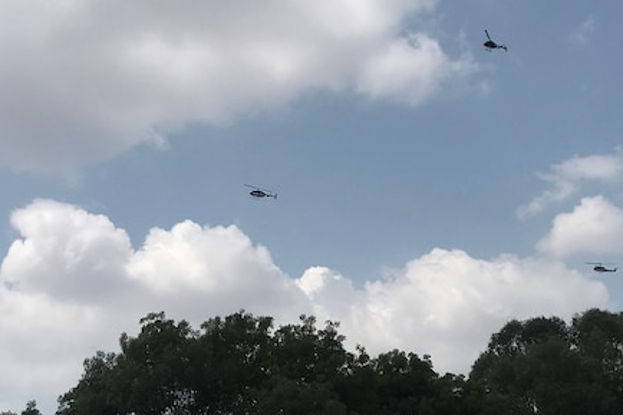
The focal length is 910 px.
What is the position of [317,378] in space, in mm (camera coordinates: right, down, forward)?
(250, 6177, 32845)

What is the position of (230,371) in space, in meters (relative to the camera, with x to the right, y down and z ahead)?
(-2.89, 5.92, 32.98)

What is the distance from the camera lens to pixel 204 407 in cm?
3286

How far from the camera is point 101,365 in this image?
34609 mm

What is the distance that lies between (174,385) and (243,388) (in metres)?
2.46

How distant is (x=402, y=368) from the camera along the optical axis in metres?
34.5

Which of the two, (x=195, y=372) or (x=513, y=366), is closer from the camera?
(x=195, y=372)

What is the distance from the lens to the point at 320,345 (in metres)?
34.5

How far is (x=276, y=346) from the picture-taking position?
34331 mm

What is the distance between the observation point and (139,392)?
3208cm

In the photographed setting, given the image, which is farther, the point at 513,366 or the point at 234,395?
the point at 513,366

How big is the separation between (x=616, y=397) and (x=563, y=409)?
2391 millimetres

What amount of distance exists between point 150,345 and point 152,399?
2194 millimetres

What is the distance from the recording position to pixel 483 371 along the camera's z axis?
46228 millimetres

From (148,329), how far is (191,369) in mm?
2516

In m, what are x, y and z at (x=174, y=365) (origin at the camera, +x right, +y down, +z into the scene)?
(-4.83, 5.63, 32.62)

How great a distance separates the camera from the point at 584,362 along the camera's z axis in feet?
134

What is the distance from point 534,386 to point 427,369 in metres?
9.17

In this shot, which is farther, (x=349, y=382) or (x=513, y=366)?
(x=513, y=366)

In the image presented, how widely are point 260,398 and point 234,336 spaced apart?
4039 millimetres

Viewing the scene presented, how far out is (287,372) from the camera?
33.4m
